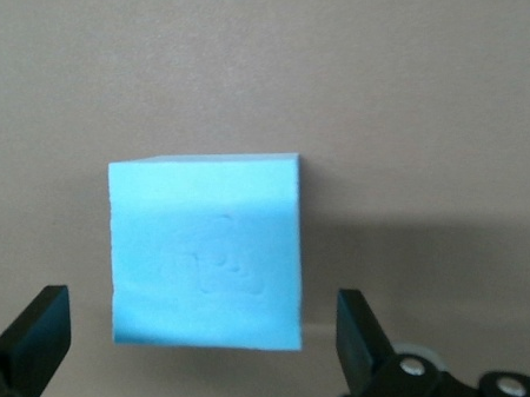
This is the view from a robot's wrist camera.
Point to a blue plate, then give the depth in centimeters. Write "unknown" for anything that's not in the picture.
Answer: unknown
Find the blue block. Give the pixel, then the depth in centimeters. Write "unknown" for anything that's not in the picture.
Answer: (x=205, y=251), 14.3 cm
